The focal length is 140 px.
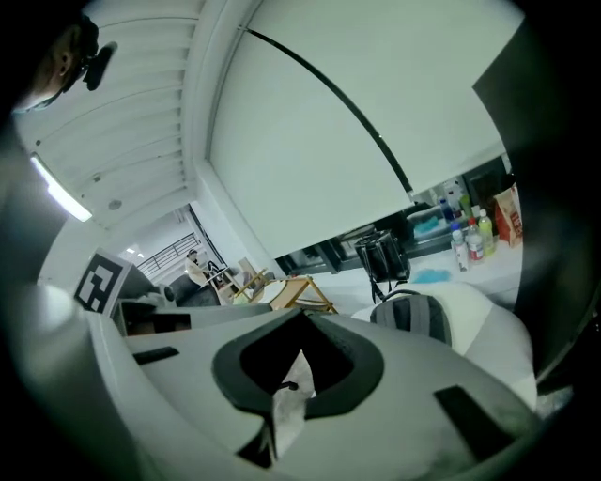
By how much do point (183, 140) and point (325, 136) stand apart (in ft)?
6.770

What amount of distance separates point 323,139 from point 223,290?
314.0 centimetres

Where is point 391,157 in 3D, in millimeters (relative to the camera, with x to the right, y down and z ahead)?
(410, -370, 535)

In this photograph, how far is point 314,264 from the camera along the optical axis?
5.645ft

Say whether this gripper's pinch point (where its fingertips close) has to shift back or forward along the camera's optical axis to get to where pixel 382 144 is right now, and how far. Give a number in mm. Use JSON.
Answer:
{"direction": "forward", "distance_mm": 420}

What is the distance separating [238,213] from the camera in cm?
183.4

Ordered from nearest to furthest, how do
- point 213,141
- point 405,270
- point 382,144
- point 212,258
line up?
point 382,144, point 405,270, point 213,141, point 212,258

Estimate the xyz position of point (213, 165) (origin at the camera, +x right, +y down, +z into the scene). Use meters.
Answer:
(-1.271, -1.049, 1.737)

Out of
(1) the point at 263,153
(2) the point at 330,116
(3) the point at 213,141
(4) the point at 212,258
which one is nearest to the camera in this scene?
(2) the point at 330,116

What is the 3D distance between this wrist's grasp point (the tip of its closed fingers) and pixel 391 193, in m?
0.731

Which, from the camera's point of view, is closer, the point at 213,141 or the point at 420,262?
the point at 420,262

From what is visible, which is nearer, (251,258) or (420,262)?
(420,262)

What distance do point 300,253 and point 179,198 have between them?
2684 millimetres

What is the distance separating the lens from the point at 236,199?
1.735 metres

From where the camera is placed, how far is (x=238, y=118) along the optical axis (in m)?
0.982

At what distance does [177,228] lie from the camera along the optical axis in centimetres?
579.6

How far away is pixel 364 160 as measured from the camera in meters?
0.617

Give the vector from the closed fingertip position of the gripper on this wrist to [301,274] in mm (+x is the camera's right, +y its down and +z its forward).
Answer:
(12, 407, 1641)

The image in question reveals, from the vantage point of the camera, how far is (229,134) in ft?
3.825

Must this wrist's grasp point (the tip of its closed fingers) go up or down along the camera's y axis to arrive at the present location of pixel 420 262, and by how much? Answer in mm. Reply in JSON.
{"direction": "down", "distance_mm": 90}

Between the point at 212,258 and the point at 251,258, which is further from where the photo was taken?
the point at 212,258

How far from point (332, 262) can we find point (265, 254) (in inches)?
40.14

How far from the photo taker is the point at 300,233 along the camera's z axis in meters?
1.238

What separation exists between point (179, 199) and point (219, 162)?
1.611 metres

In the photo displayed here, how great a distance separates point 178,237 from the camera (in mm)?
5787

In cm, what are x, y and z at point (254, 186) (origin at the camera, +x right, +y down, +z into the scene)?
(-45.9, -51.1, 131.9)

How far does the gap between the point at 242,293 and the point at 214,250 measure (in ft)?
19.257
